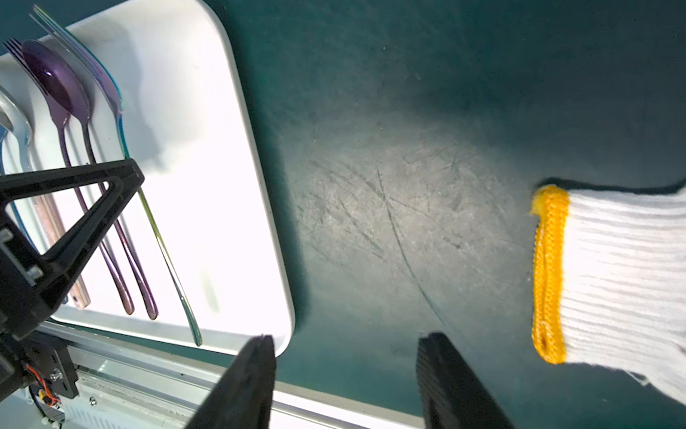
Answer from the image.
From the viewpoint of this shot, is point (472, 270) under 0.32m away?
A: No
B: Yes
B
From the viewpoint of this shot, is point (509, 304) under 0.4m away?
A: No
B: Yes
B
From the viewpoint of this shot, is point (212, 100) under 0.25m away?
A: No
B: Yes
B
From the viewpoint of this shot, is point (549, 331) under 0.075m away?
A: No
B: Yes
A
From the viewpoint of this shot, is point (133, 48) under 0.3m away?
A: No
B: Yes
B
From the viewpoint of this shot, is point (578, 297) under 0.4m away?
A: Yes
B: No
A
Does the gap between the lens and point (83, 334) exceed 0.27m?
A: No
B: Yes
B
Any idea how far point (472, 270) is from point (83, 334)?
A: 0.175m
B: 1.831m
C: 0.837m
D: 0.382m
D
